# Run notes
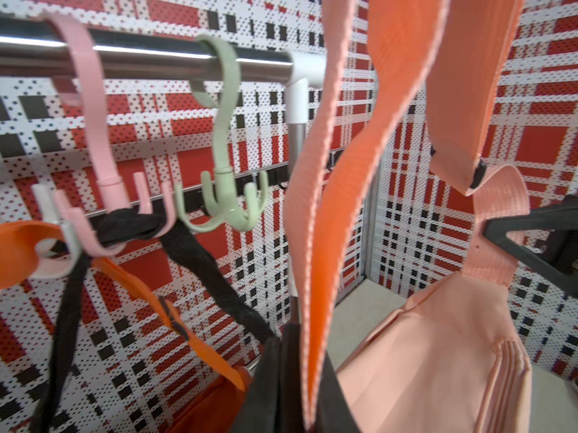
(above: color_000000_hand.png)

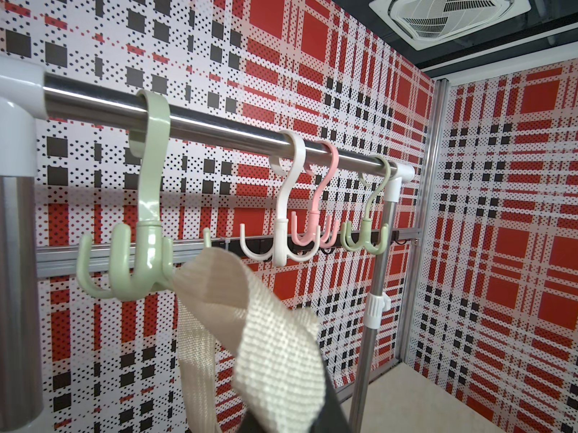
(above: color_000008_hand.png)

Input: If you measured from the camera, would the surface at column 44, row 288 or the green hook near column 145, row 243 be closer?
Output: the green hook near column 145, row 243
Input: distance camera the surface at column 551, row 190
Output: about 62.7 centimetres
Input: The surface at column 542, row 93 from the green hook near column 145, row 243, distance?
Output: about 96.3 centimetres
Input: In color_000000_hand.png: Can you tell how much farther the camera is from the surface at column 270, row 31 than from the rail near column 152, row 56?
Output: about 29.2 centimetres
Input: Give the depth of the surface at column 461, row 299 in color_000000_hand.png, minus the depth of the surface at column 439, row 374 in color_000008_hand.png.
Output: -62.7 centimetres
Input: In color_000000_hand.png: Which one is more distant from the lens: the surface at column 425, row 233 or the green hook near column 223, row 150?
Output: the surface at column 425, row 233
